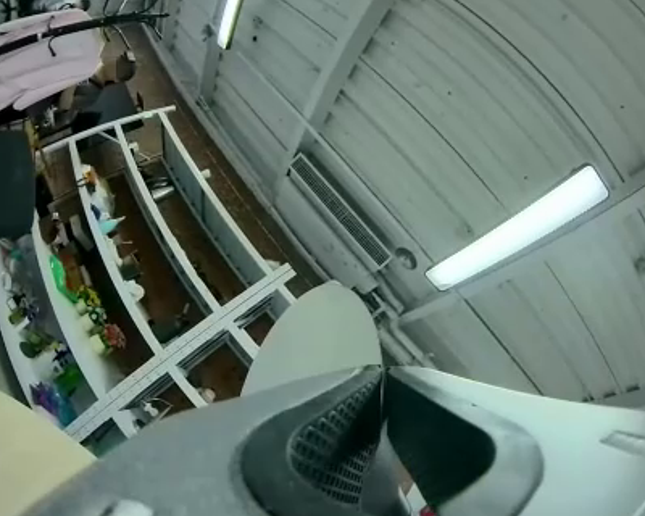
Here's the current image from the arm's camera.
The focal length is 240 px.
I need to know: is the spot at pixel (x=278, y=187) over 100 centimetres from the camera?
yes

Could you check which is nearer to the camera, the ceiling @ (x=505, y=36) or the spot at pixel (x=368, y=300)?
Pretty sure it's the ceiling @ (x=505, y=36).

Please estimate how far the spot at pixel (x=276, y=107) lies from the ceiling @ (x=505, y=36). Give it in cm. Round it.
The distance is about 219 centimetres.

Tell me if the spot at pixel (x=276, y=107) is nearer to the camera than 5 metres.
yes

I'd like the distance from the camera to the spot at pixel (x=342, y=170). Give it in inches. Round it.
It's 84 inches away.

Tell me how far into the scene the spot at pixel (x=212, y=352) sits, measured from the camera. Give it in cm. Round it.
Its depth is about 188 centimetres.

